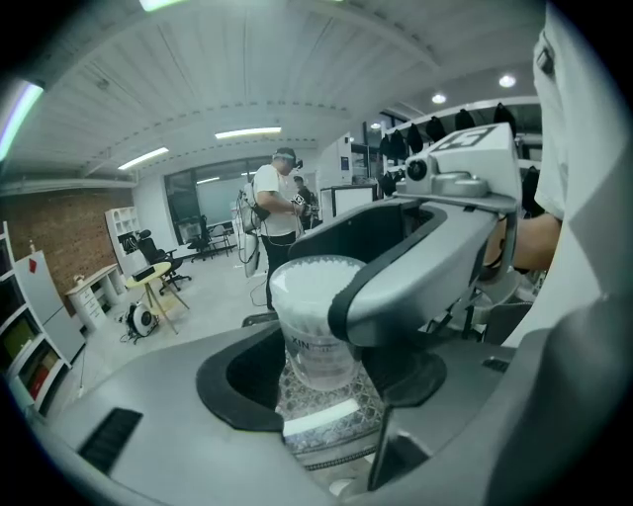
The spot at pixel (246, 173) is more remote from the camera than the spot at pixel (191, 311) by 2.3m.
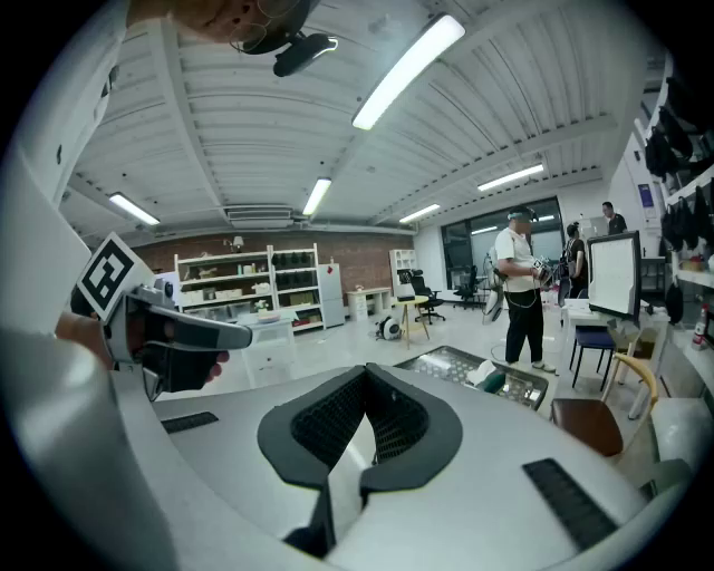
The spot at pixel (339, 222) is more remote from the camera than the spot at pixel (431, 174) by 2.1m.
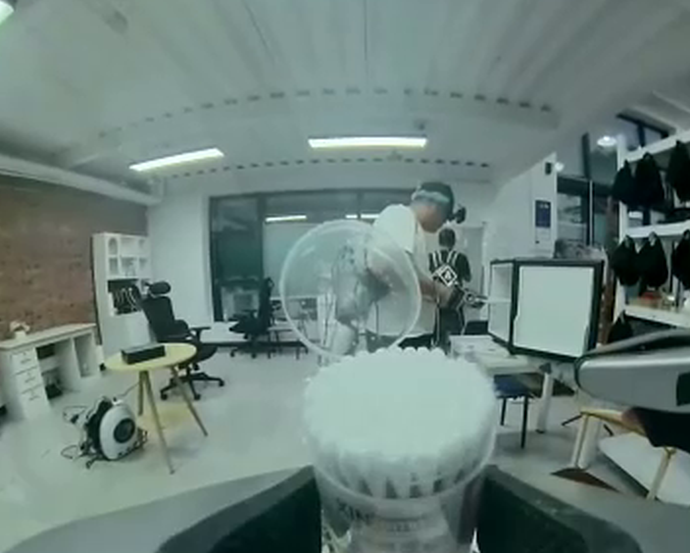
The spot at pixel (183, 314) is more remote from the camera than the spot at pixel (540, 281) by 3.7m.
